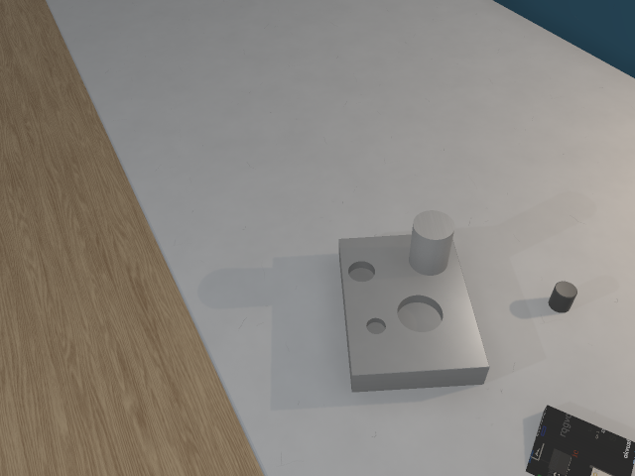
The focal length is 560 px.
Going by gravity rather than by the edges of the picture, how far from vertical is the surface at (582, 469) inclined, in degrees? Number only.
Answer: 78
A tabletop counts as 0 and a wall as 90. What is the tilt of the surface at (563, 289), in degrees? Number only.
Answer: 1
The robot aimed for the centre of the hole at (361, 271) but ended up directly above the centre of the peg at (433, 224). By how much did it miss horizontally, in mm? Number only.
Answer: 81
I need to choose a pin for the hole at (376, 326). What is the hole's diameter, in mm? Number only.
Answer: 21
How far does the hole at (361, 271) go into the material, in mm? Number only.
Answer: 12
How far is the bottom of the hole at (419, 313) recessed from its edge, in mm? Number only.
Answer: 14
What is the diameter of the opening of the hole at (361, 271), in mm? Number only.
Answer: 32
